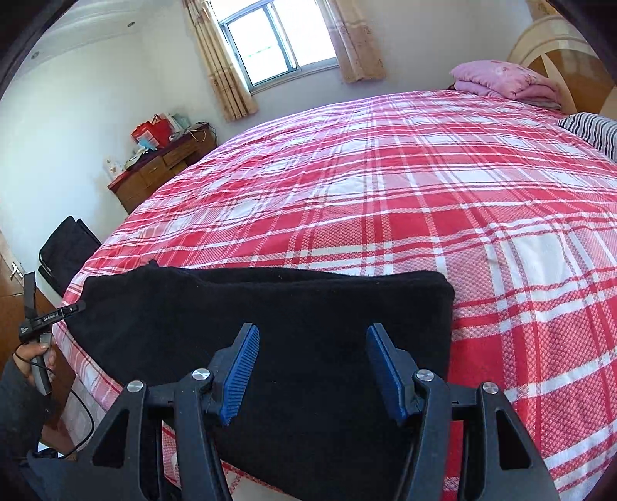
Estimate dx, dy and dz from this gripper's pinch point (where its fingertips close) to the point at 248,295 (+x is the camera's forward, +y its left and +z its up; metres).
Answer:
(0.043, 0.048, 0.014)

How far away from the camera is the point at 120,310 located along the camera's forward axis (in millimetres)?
245

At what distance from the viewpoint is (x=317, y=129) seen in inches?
25.12

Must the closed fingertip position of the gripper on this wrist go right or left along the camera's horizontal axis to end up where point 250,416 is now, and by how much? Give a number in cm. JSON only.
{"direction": "left", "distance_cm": 3.6}

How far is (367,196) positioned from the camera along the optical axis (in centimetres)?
25.6

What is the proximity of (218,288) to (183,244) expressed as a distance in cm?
18.8

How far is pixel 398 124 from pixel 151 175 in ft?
6.524

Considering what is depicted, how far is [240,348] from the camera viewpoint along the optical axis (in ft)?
0.309

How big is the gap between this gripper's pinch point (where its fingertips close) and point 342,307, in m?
0.024

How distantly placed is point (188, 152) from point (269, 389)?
2.538 m

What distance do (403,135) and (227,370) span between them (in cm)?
47.1

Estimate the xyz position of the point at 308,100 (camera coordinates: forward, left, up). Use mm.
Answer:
(1886, 23, 1583)

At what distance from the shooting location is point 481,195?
188mm

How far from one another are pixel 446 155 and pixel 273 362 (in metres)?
0.351

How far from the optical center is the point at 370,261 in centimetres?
18.1

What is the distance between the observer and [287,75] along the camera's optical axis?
175.3cm

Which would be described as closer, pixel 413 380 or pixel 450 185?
pixel 413 380

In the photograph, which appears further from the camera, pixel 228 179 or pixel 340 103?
pixel 340 103

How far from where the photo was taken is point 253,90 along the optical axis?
1.903 m

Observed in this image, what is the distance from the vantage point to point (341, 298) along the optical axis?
0.471 ft

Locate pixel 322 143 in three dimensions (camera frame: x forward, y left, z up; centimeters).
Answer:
(48.3, -2.7, 27.3)

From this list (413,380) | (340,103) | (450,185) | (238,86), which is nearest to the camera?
(413,380)

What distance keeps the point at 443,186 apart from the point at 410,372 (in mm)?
225

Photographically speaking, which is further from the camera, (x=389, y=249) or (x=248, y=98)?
(x=248, y=98)

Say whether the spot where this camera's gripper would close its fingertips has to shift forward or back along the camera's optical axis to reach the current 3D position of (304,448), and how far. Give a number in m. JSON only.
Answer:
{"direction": "back", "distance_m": 0.032}

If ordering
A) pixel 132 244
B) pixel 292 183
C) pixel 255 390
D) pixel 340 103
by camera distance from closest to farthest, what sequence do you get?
pixel 255 390, pixel 292 183, pixel 132 244, pixel 340 103

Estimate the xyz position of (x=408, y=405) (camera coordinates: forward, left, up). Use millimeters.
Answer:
(63, -32, -46)
